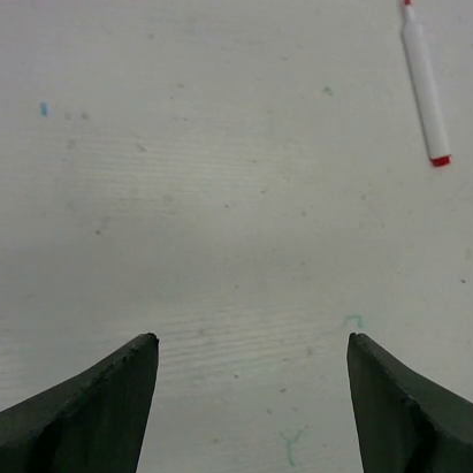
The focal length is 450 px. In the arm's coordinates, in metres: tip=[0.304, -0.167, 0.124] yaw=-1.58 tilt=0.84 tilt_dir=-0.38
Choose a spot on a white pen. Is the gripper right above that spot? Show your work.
White pen: pixel (412, 33)
Spot straight below the gripper: (191, 296)
Offset right in the image ≈ 0.146 m
Offset up in the image ≈ 0.167 m
Image right, in the arm's axes = (cos(yaw), sin(yaw)) = (cos(-1.58), sin(-1.58)) = (-0.009, -1.000)
Image up, in the arm's axes = (-sin(yaw), cos(yaw)) = (1.000, -0.009)
Move = offset right × image right + offset up × image up = 0.146 × (-0.009, -1.000) + 0.167 × (1.000, -0.009) = (0.166, -0.148) m
Goal = tip + move = (0.304, -0.167) + (0.166, -0.148) = (0.470, -0.315) m
Distance to move = √(0.166² + (-0.148)²) = 0.222 m
Lined up (within 0.02 m)? 0.222 ≥ 0.02, so no
